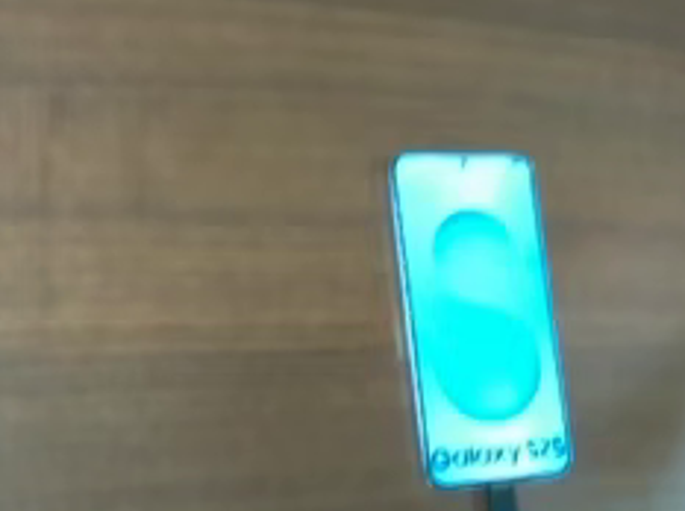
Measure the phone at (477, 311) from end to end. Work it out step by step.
Physical span ≈ 14.7 cm
Edges: (455, 152), (501, 484)
Span in pixels = √((501 − 455)² + (484 − 152)²) = 335 px
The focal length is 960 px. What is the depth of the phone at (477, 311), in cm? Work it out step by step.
Distance from the camera = focal length × physical span ÷ span in pixels = 960 × 14.7 ÷ 335 = 42.1 cm
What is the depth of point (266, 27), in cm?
40.9
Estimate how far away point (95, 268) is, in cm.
36.8
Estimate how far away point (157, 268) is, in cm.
37.7
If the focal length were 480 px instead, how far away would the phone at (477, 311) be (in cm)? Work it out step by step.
Distance from the camera = focal length × physical span ÷ span in pixels = 480 × 14.7 ÷ 335 = 21.1 cm
